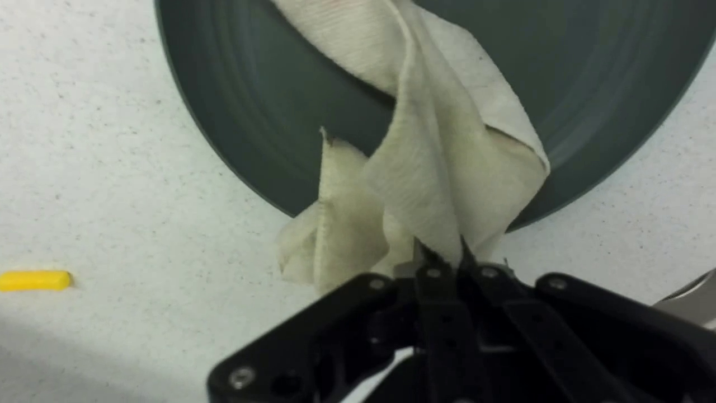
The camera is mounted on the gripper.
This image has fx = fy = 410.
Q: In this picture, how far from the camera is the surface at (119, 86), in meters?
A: Roughly 0.235 m
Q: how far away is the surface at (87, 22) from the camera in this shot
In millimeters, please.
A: Roughly 217 mm
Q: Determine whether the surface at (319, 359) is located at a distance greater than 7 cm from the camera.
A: Yep
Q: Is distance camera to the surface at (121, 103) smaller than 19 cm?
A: Nope
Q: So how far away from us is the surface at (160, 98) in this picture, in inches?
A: Roughly 9.4 in
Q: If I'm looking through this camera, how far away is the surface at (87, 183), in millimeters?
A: Roughly 271 mm
